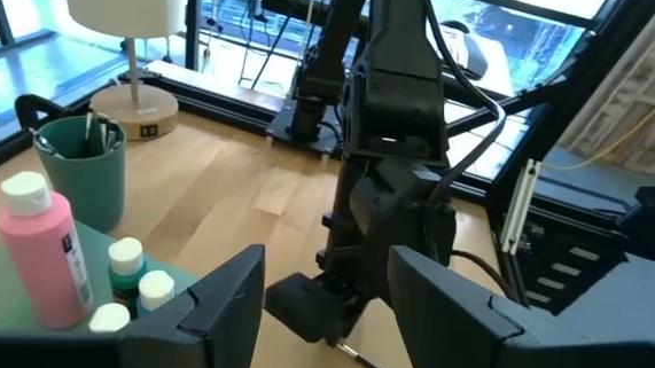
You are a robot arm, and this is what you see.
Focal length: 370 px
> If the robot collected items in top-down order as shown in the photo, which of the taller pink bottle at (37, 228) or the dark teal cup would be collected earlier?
the dark teal cup
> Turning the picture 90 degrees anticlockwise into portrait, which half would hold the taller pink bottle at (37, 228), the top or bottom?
bottom
